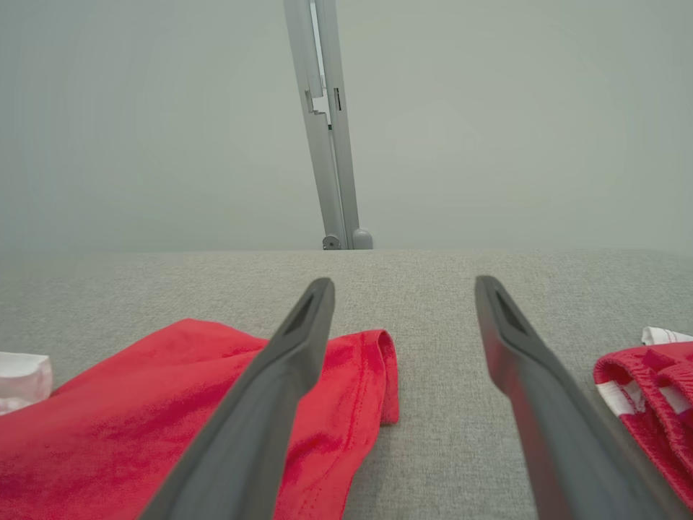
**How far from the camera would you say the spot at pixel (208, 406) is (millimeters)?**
It's about 188 mm away.

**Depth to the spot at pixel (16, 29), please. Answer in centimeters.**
63.1 cm, roughly.

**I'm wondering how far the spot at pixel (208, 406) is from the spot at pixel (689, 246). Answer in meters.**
Roughly 0.811 m.

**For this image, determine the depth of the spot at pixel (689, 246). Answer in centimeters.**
I'd estimate 57.8 cm.

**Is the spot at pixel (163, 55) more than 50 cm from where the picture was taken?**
Yes.

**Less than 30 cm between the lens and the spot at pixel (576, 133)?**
No.

